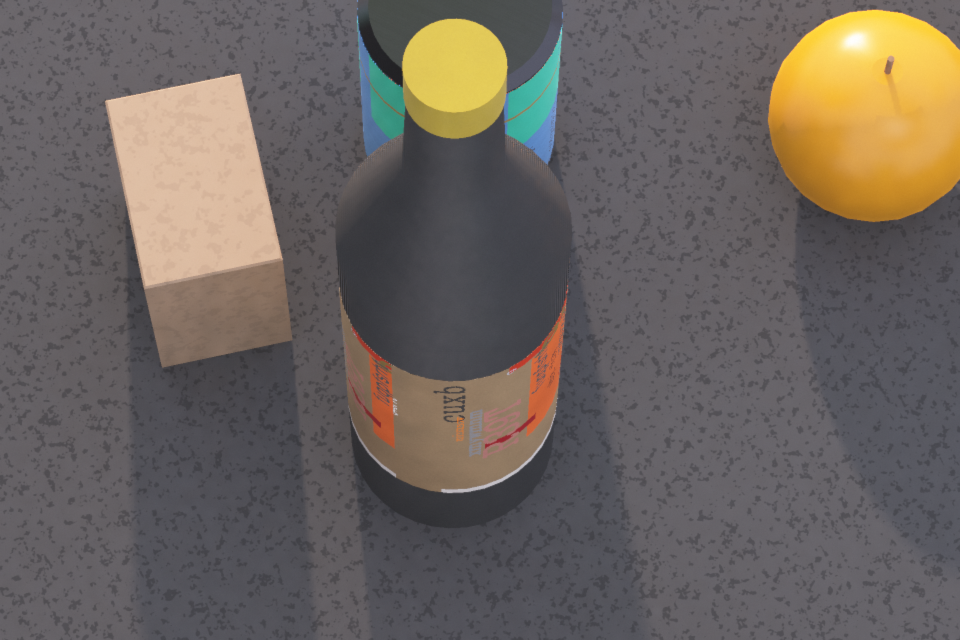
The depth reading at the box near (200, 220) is 1.11m.
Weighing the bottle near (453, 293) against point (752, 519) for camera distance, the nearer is the bottle near (453, 293).
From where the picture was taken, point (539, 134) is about 1.16m away.
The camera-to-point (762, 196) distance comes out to 1.20m.
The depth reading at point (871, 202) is 1.15m.
